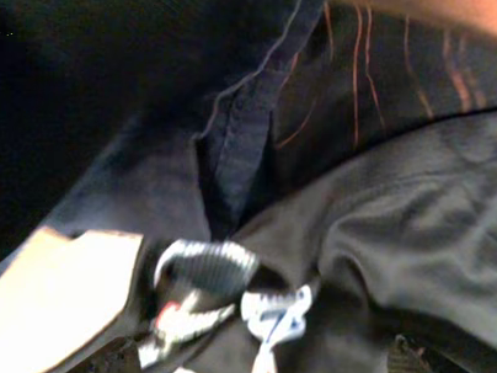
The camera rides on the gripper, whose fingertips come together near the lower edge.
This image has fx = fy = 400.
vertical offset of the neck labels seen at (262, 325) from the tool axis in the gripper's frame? down 38 mm
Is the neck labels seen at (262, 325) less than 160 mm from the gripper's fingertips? yes
